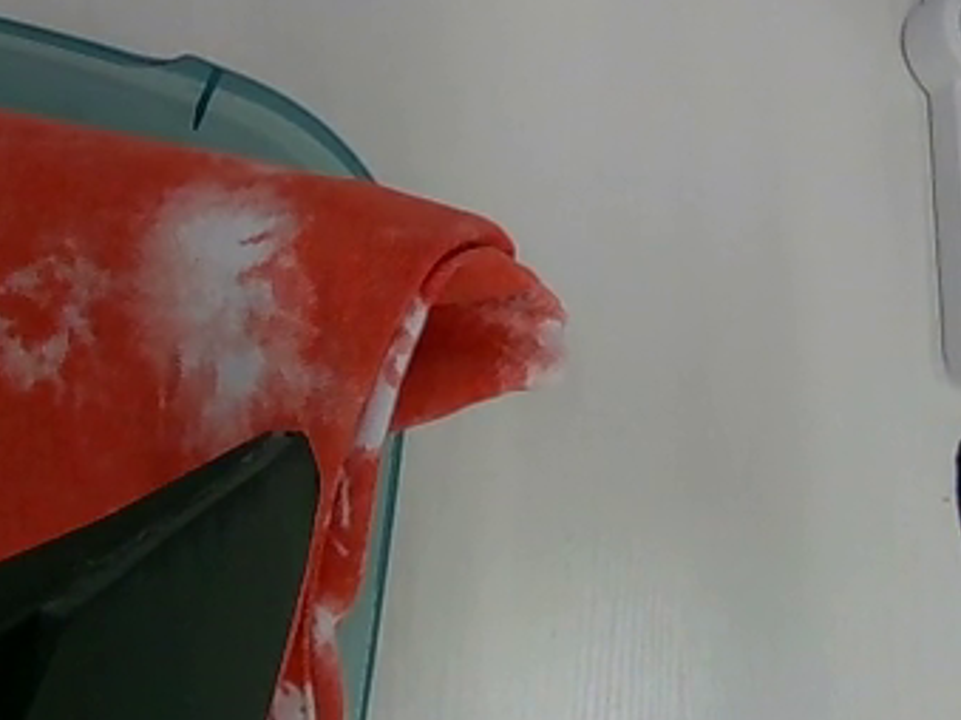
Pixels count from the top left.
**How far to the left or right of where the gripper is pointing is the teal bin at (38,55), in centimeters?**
17.4 cm to the left.

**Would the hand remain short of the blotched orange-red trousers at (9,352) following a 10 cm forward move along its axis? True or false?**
False.

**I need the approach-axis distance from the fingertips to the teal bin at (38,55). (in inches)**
7.2 in.

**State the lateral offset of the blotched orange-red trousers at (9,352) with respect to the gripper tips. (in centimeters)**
14.8 cm to the left.

